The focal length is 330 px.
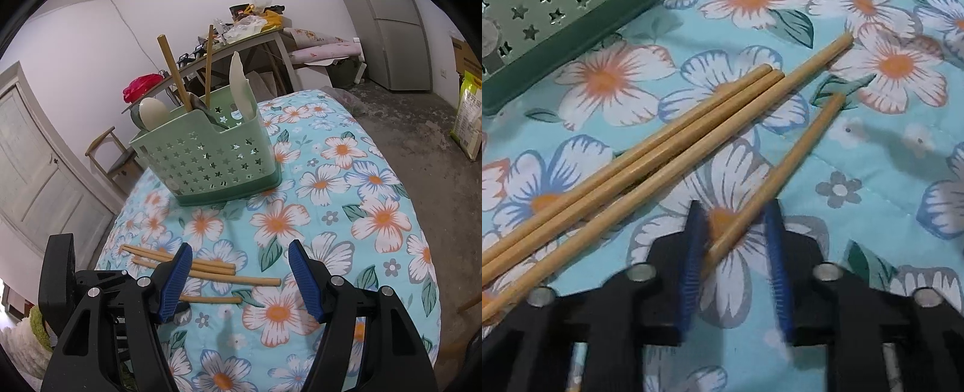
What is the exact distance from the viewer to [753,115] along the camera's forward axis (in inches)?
5.56

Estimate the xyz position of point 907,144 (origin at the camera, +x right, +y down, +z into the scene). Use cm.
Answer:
(8.2, -2.0, 13.1)

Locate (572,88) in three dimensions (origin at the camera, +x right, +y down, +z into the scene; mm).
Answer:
(-83, -55, 161)

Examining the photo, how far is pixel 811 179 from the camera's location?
130 mm

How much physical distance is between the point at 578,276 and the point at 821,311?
9.2cm

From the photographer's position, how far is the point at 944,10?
0.529ft

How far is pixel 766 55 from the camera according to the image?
160 mm

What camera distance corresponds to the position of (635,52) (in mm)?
169

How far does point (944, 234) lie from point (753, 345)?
8.4 cm

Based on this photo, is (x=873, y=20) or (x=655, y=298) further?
(x=873, y=20)

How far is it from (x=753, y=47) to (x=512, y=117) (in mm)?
139

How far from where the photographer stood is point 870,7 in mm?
168

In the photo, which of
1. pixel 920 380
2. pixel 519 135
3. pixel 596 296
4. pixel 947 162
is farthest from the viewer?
pixel 519 135

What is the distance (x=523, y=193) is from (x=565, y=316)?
0.286ft

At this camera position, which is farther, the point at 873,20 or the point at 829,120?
the point at 873,20

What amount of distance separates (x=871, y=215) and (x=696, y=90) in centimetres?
9.8

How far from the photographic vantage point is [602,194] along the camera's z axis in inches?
5.17

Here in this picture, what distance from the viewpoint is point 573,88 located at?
16.1cm

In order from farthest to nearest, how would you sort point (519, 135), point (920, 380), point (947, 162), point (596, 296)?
point (519, 135) > point (947, 162) > point (596, 296) > point (920, 380)

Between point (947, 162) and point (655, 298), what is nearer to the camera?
point (655, 298)

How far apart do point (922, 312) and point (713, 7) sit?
19.3 centimetres

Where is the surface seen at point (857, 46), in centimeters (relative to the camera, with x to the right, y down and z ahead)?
(7.4, -7.9, 15.7)

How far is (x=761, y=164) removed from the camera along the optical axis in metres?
0.13
